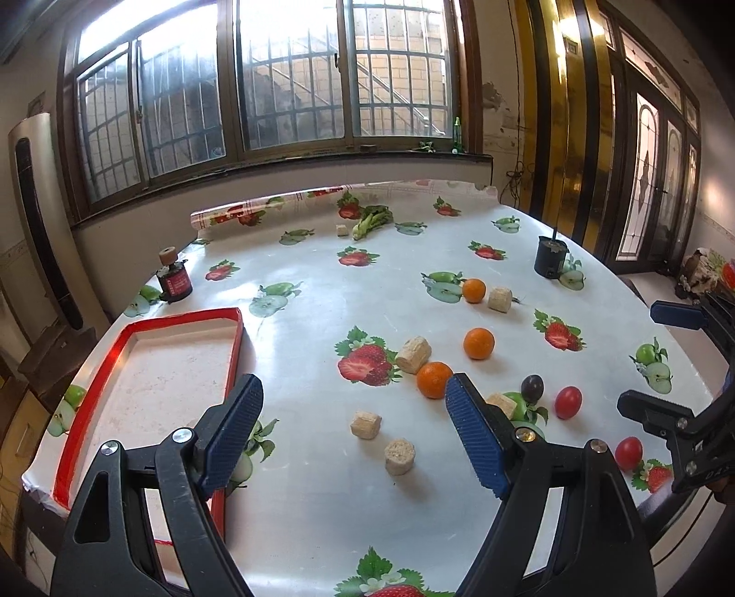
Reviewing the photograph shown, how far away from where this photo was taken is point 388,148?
1360 mm

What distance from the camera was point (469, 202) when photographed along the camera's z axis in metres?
0.755

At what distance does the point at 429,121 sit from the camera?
139.0cm

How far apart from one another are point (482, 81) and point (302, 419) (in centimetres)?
168.9

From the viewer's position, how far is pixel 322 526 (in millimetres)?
163

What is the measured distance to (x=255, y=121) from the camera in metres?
1.311

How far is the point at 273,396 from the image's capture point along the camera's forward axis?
0.272m

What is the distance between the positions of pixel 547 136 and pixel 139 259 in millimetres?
2545

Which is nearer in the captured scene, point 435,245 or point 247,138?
point 435,245

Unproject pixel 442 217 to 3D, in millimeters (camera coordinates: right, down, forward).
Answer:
(233, -219, 695)

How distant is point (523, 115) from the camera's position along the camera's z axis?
44.17 inches

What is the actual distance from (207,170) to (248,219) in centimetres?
102.5

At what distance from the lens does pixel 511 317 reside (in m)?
0.352

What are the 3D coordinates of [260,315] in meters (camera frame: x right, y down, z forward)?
(-0.133, 0.020, 0.393)

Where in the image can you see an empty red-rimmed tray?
(232, 349)

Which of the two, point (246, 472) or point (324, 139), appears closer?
point (246, 472)

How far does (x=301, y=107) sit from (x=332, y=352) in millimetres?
1546

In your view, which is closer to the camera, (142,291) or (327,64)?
(142,291)
